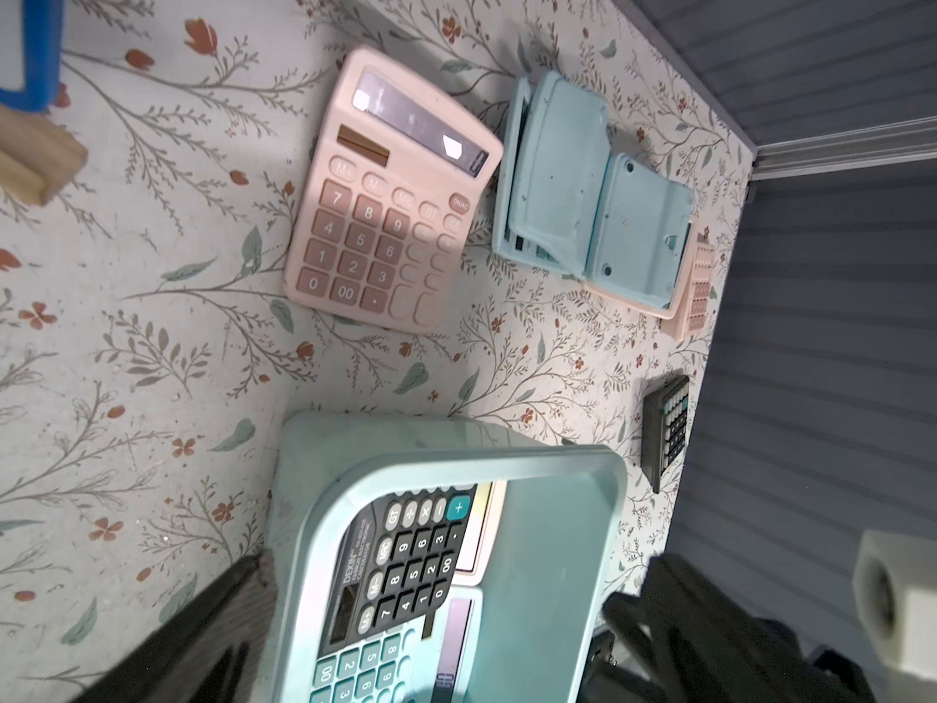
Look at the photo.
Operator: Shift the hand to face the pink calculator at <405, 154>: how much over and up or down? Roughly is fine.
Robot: 31 millimetres left / 79 millimetres up
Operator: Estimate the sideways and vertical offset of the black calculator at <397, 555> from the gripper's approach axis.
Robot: 36 millimetres left / 138 millimetres down
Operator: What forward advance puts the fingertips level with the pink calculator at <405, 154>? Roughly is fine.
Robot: ~220 millimetres
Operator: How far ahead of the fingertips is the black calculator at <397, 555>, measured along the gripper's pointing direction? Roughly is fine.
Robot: ~110 millimetres
